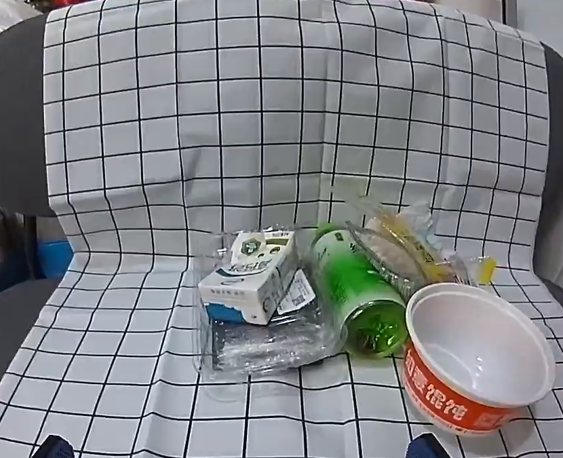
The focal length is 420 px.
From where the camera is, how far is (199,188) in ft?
1.616

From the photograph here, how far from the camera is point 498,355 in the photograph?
0.361 meters

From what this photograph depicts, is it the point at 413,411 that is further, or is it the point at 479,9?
the point at 479,9

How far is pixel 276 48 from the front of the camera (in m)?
0.451

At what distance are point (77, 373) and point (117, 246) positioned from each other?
217 mm

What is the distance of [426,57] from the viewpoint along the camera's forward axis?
487 millimetres

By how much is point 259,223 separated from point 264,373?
0.218 meters

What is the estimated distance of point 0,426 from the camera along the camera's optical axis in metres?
0.284

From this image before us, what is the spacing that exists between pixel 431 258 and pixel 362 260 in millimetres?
87

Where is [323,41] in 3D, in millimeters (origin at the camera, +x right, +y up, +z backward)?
(52, 223, -456)

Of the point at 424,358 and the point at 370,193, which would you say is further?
the point at 370,193

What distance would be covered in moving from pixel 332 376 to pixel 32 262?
0.447 meters

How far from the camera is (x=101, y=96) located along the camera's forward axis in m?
0.450

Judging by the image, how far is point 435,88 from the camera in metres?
0.496

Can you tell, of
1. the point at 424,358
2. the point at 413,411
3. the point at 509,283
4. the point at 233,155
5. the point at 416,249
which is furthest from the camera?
the point at 509,283

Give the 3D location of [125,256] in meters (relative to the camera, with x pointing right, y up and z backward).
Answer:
(-0.212, -0.033, -0.543)

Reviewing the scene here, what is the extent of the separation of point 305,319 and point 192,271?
0.203 metres

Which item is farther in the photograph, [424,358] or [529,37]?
[529,37]

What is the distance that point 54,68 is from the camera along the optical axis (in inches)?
17.19

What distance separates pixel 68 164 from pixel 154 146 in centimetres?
10.9

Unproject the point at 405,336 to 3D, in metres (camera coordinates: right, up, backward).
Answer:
(0.114, -0.093, -0.360)

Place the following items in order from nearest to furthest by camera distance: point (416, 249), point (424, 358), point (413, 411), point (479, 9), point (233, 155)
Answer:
point (424, 358)
point (413, 411)
point (416, 249)
point (233, 155)
point (479, 9)

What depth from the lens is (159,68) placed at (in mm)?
449
